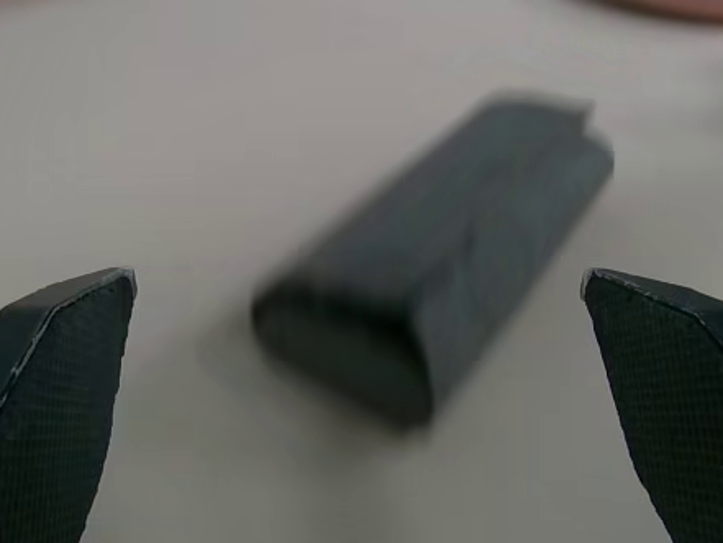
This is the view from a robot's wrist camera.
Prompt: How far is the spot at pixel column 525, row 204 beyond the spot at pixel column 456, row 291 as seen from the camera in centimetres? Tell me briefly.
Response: About 4.0 cm further away.

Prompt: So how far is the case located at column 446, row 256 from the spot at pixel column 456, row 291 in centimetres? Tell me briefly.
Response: Somewhere around 1.1 cm.

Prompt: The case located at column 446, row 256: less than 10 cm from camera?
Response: Nope.

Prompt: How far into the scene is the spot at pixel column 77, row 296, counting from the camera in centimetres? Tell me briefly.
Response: Roughly 7.9 cm from the viewpoint.

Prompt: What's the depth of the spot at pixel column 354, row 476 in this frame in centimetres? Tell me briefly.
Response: It's roughly 16.4 cm from the lens.

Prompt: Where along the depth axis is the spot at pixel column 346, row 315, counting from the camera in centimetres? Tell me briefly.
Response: Roughly 16.6 cm.

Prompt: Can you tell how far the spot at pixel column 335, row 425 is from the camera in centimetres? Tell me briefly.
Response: The camera is 17.6 cm from the spot at pixel column 335, row 425.

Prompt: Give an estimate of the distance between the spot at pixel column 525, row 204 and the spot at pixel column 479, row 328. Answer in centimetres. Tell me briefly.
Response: Best guess: 5.4 cm.

